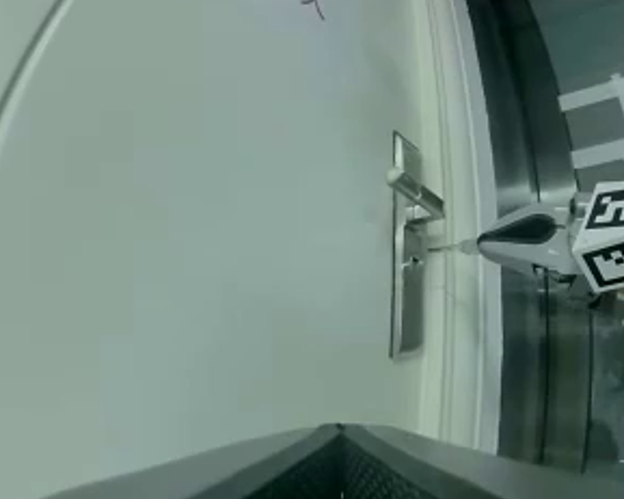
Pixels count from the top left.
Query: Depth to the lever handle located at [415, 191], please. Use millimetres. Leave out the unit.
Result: 379
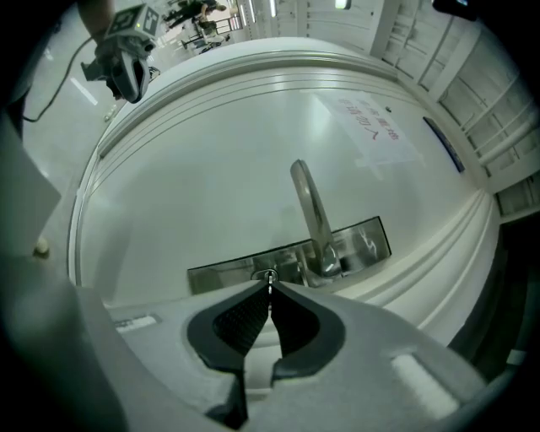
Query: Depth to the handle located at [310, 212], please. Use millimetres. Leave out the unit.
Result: 130
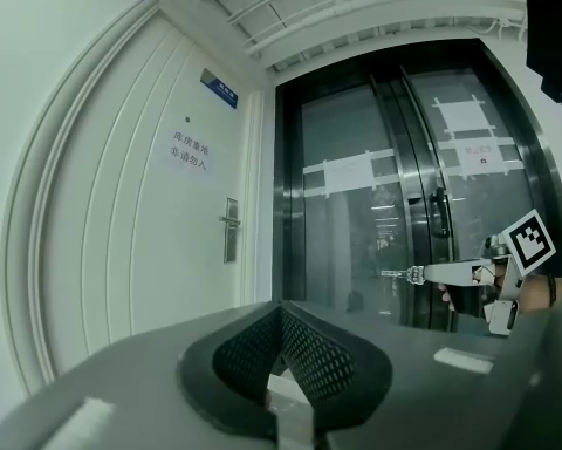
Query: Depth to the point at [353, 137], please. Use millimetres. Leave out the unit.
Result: 1116
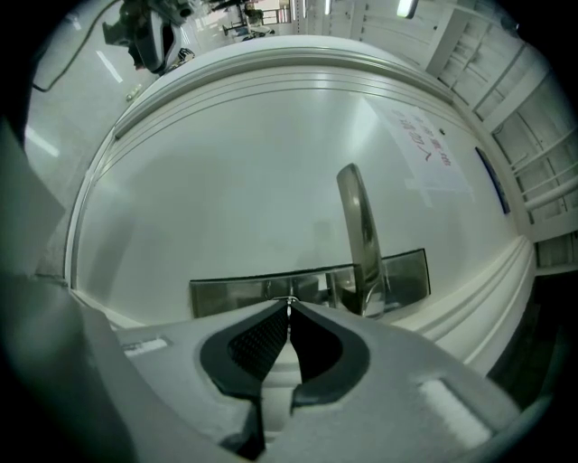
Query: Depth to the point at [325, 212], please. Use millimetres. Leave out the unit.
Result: 172
